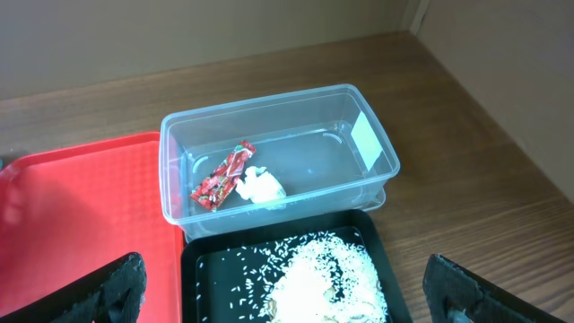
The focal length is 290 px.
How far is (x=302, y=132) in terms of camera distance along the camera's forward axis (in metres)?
0.537

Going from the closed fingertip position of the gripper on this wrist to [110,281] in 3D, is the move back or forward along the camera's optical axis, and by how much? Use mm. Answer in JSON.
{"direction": "back", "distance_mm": 18}

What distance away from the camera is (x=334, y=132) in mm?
542

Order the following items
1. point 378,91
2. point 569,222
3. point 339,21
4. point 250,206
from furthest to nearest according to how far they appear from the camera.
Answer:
point 339,21, point 378,91, point 569,222, point 250,206

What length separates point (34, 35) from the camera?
52.7 centimetres

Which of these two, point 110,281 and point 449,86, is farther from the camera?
point 449,86

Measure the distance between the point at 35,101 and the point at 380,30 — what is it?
79.9 centimetres

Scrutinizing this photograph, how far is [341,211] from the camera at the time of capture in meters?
0.433

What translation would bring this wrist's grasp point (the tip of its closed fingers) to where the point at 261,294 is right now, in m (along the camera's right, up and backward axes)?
(-0.031, -0.145, -0.295)

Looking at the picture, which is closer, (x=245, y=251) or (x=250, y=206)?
(x=250, y=206)

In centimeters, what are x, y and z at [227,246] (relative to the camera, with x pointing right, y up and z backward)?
(-8.2, -12.4, -42.0)

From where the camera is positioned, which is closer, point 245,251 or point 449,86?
point 245,251

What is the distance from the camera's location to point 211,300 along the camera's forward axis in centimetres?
38.6

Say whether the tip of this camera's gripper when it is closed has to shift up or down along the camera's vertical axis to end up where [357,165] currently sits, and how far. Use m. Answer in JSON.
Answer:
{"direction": "up", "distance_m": 0.026}

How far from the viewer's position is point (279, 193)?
1.439 ft

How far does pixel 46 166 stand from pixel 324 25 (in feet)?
2.064

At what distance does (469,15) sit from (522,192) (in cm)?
36.5

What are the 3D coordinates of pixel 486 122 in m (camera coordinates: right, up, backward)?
(0.403, 0.076, -0.575)

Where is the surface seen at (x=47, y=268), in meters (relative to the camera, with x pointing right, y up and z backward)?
(-0.334, -0.153, -0.407)

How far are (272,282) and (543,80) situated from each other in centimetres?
55.1

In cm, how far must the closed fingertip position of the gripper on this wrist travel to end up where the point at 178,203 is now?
33.4

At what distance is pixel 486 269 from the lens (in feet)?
1.349

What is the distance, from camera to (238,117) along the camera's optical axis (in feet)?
1.534

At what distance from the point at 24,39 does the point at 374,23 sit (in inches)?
28.64

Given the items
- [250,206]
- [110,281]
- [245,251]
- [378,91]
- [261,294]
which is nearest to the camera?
[110,281]

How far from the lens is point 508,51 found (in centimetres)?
52.9

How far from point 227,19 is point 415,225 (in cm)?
53.1
